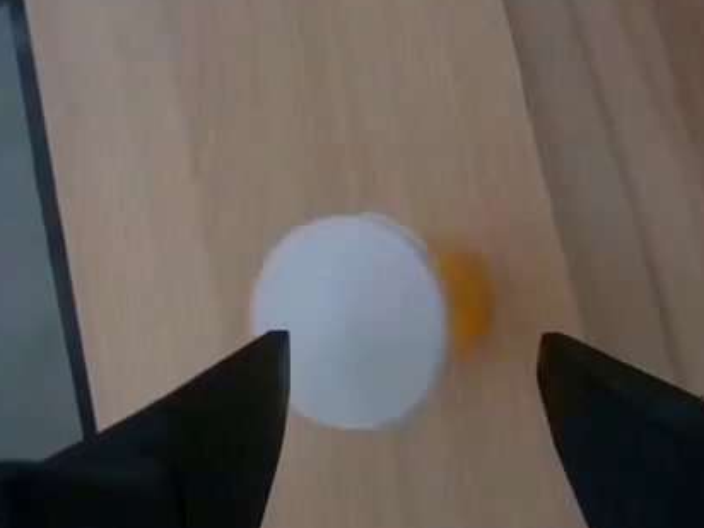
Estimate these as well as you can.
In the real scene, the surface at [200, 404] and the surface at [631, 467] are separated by 6.0 centimeters, point to point.
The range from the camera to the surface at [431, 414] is 17.2 centimeters.
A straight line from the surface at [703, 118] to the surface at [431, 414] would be 13.4 centimeters long.
